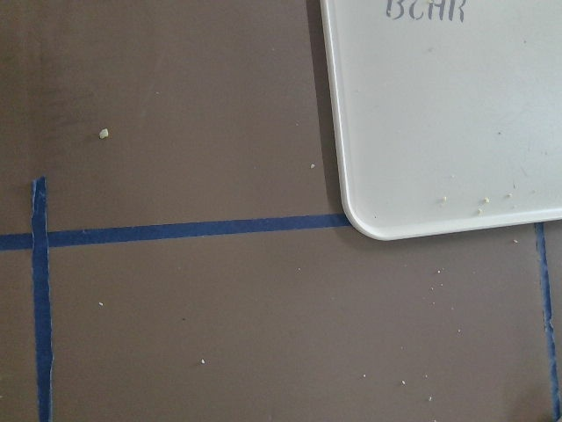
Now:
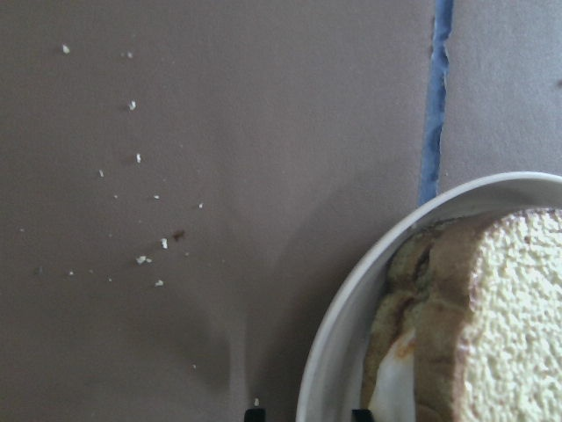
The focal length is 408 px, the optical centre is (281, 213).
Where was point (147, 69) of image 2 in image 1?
[436, 381]
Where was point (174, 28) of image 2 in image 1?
[443, 359]
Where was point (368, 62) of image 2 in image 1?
[520, 344]
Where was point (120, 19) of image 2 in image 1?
[423, 362]
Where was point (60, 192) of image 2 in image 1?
out of view
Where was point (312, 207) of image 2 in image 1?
out of view
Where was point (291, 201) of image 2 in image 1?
out of view
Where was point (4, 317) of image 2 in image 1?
out of view
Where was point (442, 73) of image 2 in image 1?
[552, 337]
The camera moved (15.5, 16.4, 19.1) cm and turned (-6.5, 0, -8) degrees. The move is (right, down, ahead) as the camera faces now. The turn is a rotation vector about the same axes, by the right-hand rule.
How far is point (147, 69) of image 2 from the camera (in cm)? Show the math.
In image 1: (436, 381)
Lens distortion: small
Without the rotation = (436, 381) rotated by (6.5, 0, 8) degrees = (409, 348)
Shift in y = 348 - 69 = 279 px
Pixels from centre = 348 - 213 = 135 px
Depth = (focal length × move down - pixels from centre × move ahead) / shift = (408 × 16.4 - 135 × 19.1) / 279 = (6691.2 - 2578.5) / 279 = 4112.7 / 279 = 14.7 cm
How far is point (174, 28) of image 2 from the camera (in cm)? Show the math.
In image 1: (443, 359)
Lens distortion: small
Without the rotation = (443, 359) rotated by (6.5, 0, 8) degrees = (419, 329)
Shift in y = 329 - 28 = 301 px
Pixels from centre = 329 - 213 = 116 px
Depth = (focal length × move down - pixels from centre × move ahead) / shift = (408 × 16.4 - 116 × 19.1) / 301 = (6691.2 - 2215.6) / 301 = 4475.6 / 301 = 14.9 cm
